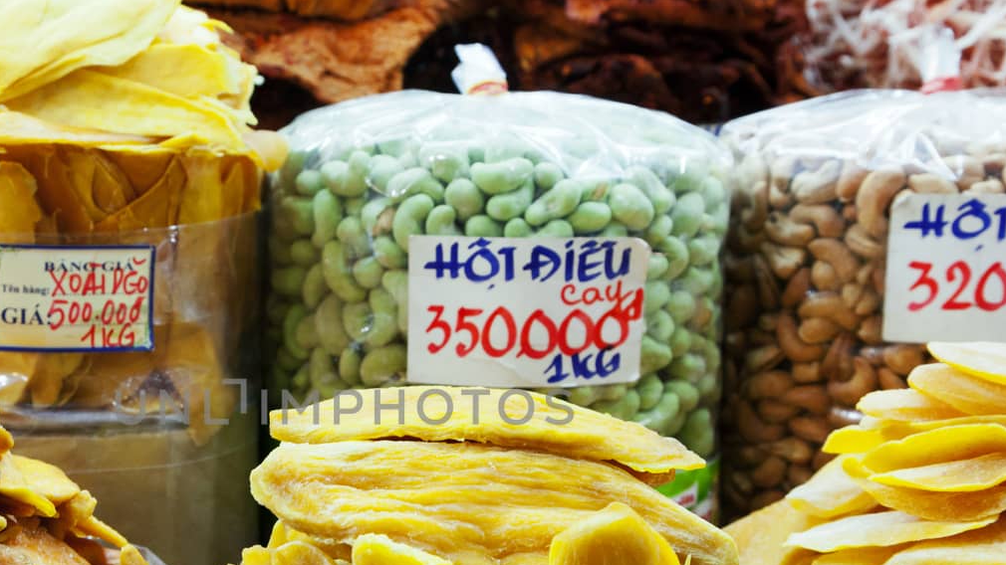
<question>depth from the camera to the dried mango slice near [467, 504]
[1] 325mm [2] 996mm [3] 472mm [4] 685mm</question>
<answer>2</answer>
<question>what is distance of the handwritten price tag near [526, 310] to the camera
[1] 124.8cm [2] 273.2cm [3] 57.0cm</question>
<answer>1</answer>
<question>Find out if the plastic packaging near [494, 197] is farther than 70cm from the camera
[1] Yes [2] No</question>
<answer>1</answer>
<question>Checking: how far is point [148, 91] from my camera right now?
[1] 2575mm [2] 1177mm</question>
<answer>2</answer>
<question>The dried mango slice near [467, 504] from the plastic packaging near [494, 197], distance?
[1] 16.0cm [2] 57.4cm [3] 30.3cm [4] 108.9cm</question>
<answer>3</answer>
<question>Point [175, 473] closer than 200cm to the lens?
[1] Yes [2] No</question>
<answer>1</answer>
